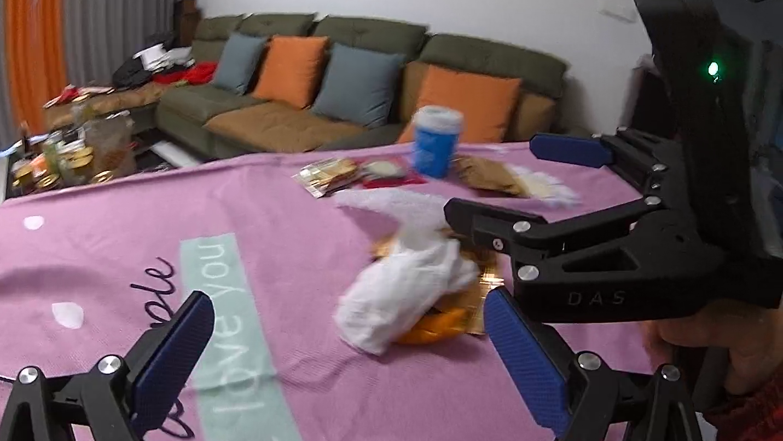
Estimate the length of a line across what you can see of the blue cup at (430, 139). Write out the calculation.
Actual span ≈ 5.0 cm
Edges: (414, 135), (455, 147)
Span in pixels = √((455 - 414)² + (147 - 135)²) = 43 px
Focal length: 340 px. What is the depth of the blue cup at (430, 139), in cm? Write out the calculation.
Distance from the camera = focal length · actual span / span in pixels = 340 · 5.0 / 43 = 39.5 cm
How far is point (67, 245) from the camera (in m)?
0.219
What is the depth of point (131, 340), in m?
0.162
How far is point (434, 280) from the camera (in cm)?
19.4
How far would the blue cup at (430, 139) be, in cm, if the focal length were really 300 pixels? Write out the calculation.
Distance from the camera = focal length · actual span / span in pixels = 300 · 5.0 / 43 = 34.9 cm
